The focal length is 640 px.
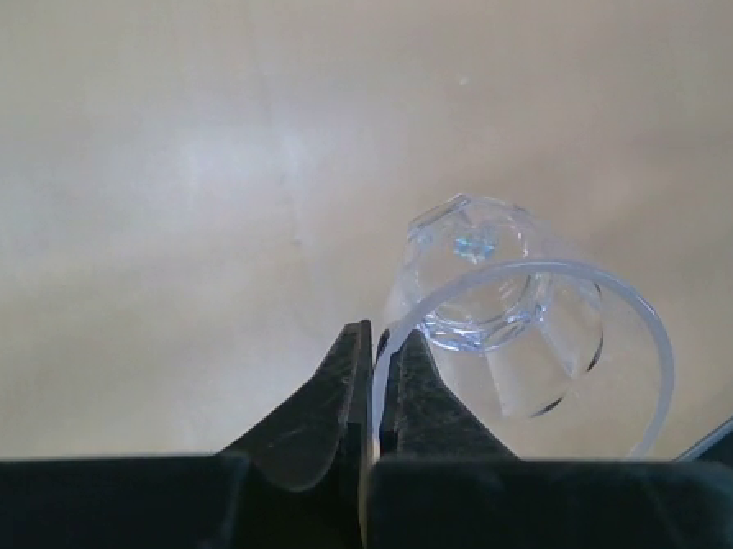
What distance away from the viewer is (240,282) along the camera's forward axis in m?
0.332

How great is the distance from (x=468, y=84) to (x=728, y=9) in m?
0.353

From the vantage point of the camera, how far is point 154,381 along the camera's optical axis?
30.9 cm

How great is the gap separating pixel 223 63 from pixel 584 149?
10.82 inches

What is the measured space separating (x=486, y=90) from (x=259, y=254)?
0.635 ft

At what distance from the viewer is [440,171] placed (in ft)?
1.311

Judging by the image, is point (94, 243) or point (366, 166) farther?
point (366, 166)

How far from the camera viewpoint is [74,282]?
29.2cm

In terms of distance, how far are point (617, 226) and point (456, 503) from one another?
49.8cm

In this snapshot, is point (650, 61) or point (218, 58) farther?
point (650, 61)

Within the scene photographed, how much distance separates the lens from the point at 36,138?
0.285 metres

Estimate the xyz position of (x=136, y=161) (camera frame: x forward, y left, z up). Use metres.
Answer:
(0.306, 0.107, 0.053)

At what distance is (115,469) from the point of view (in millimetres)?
35

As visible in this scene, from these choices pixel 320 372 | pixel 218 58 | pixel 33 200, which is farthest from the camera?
pixel 218 58

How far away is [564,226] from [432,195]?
0.400ft

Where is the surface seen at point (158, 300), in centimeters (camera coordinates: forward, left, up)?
(31.1, 9.8, -1.2)

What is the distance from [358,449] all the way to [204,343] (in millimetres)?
253

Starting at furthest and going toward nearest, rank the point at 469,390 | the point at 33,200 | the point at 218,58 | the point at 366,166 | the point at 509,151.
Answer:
the point at 509,151
the point at 366,166
the point at 218,58
the point at 33,200
the point at 469,390

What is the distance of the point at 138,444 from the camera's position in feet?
1.001

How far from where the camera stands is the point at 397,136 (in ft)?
1.255

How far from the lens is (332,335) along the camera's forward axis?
358 mm

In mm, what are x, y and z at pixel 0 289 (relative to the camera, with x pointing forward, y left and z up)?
(277, 152, -6)

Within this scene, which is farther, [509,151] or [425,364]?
[509,151]
